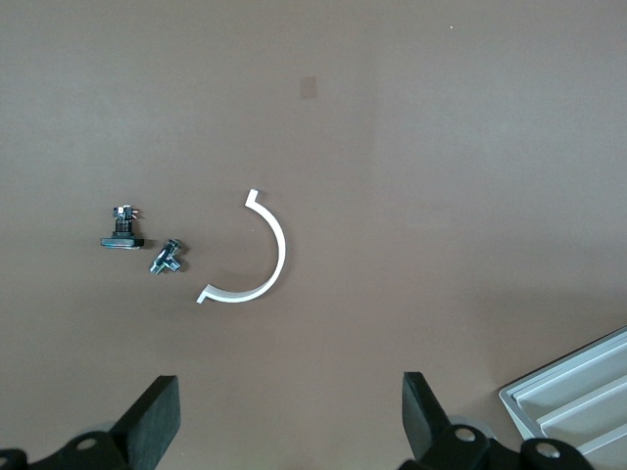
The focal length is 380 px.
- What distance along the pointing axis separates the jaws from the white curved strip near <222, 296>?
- Approx. 0.419 meters.
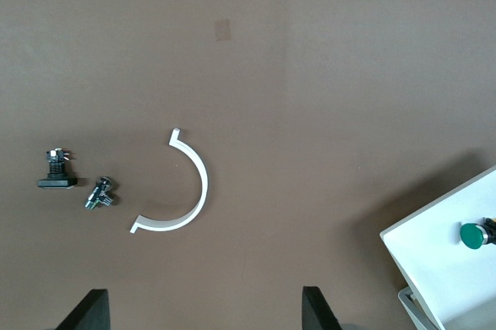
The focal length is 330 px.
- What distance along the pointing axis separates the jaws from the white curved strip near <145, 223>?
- Approx. 0.395 meters.
